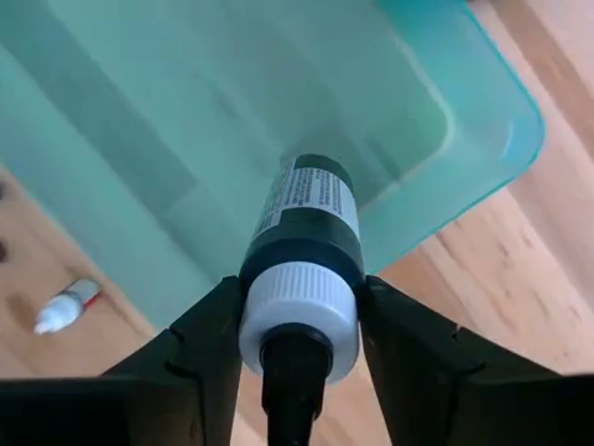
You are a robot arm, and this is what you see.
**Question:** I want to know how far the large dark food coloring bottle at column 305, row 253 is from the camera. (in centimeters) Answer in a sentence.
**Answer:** Looking through the camera, the large dark food coloring bottle at column 305, row 253 is about 10.6 centimeters away.

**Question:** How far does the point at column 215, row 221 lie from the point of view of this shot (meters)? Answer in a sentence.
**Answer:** The point at column 215, row 221 sits 0.240 meters from the camera.

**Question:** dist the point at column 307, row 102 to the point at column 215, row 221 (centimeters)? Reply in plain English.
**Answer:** Straight-line distance, the point at column 307, row 102 to the point at column 215, row 221: 8.7 centimeters.

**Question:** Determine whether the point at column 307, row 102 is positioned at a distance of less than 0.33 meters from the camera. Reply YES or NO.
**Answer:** YES

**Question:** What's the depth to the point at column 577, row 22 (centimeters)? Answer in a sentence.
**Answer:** From where the picture was taken, the point at column 577, row 22 is about 21.4 centimeters away.

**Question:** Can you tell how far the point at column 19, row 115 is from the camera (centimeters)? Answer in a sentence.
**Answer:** The range from the camera to the point at column 19, row 115 is 22.4 centimeters.

